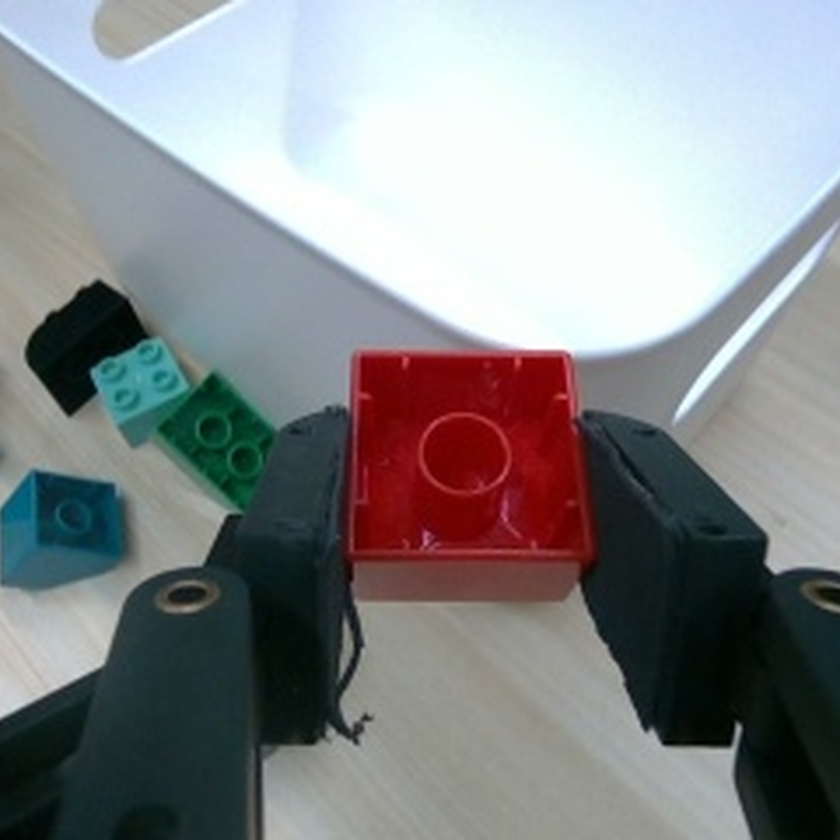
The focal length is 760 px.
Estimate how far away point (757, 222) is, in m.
0.264
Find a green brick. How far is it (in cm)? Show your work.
Location: (218, 439)
Edge pixels: (197, 471), (254, 414)
Size in pixels = √((254 − 197)² + (471 − 414)²) = 81 px
True size ≈ 3.0 cm
Depth = focal length × true size / size in pixels = 760 × 3.0 / 81 = 28.1 cm
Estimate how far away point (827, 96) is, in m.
0.233
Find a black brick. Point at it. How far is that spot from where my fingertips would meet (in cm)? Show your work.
Where the fingertips would meet: at (457, 464), depth ≈ 11.2 cm
Black brick: at (85, 341), depth ≈ 30.2 cm
Forward = object depth − fingertip depth = 30.2 − 11.2 = 19.0 cm
Right of the fingertips ≈ -13.3 cm
Down from the fingertips ≈ -3.8 cm
Distance = √(forward² + right² + down²) = √(19.0² + (-13.3)² + (-3.8)²) = 23.5 cm
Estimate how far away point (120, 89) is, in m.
0.301
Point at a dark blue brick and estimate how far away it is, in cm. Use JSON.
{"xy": [61, 526], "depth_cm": 26.4}
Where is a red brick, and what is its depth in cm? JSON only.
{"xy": [467, 470], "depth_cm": 11.2}
